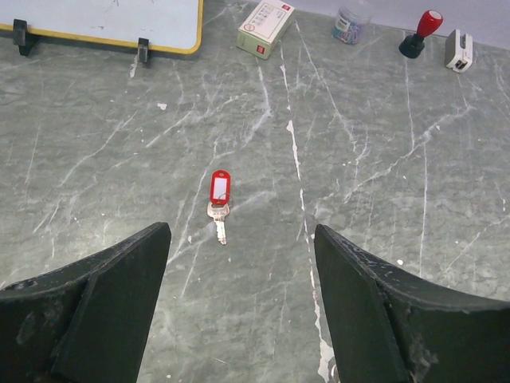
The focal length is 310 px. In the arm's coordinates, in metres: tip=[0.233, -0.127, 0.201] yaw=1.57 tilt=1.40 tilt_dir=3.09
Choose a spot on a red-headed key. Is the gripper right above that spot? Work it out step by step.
Red-headed key: at (218, 195)
Spot straight below the gripper: (213, 305)
Error right in the picture ≈ -0.003 m
Error up in the picture ≈ 0.121 m
Picture right, in the arm's axes = (cos(yaw), sin(yaw)) = (cos(1.57), sin(1.57)) = (0.001, 1.000)
Picture up, in the arm's axes = (-sin(yaw), cos(yaw)) = (-1.000, 0.001)
Move = error right * picture right + error up * picture up = -0.003 * (0.001, 1.000) + 0.121 * (-1.000, 0.001) = (-0.121, -0.003) m
Target = tip + move = (0.233, -0.127) + (-0.121, -0.003) = (0.112, -0.130) m
Distance to move = sqrt((-0.121)^2 + (-0.003)^2) = 0.121 m
Lined up (within 0.02 m)? 0.121 >= 0.02, so no
